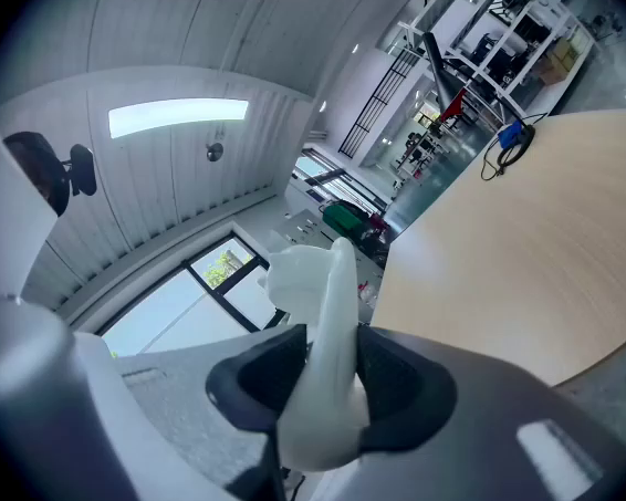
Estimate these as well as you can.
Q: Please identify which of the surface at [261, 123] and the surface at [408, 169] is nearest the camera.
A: From the camera's viewpoint, the closer of the surface at [261, 123] and the surface at [408, 169] is the surface at [261, 123].
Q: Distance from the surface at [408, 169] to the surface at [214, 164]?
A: As the crow flies, the surface at [214, 164] to the surface at [408, 169] is 5.16 m.
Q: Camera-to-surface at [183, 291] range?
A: From the viewpoint of this photo, the surface at [183, 291] is 1.95 m away.
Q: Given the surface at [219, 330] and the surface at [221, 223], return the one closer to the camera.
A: Of the surface at [219, 330] and the surface at [221, 223], the one in front from the camera's view is the surface at [219, 330].
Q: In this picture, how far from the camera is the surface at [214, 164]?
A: The range from the camera to the surface at [214, 164] is 1.83 m.
